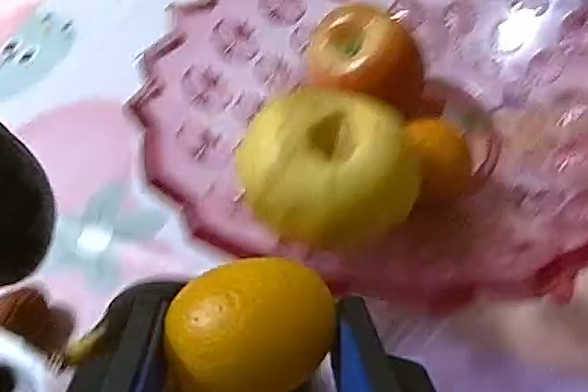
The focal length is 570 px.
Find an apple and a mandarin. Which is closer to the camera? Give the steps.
Apple: at (364, 57), depth ≈ 28.2 cm
Mandarin: at (436, 158), depth ≈ 24.6 cm
Comparison: 24.6 < 28.2
Closer to the camera: mandarin
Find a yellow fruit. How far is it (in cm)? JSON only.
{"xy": [326, 166], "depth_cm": 21.1}
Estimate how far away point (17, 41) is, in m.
0.485
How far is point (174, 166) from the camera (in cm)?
24.8
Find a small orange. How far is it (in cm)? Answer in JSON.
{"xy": [251, 330], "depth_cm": 10.3}
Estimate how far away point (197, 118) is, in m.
0.291
